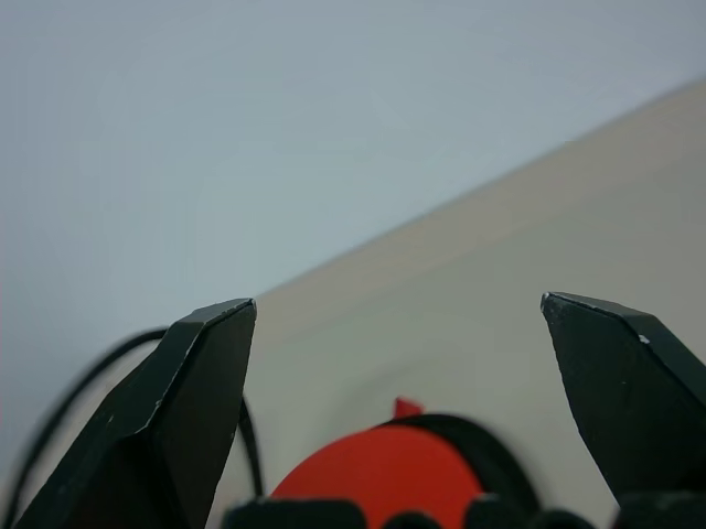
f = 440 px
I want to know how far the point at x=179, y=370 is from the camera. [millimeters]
66 millimeters
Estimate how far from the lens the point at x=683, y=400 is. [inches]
2.4 inches
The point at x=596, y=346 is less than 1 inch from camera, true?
No
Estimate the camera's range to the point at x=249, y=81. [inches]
20.3 inches
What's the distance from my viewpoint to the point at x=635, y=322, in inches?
2.9 inches
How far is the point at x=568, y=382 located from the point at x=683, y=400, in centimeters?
3.1 centimeters
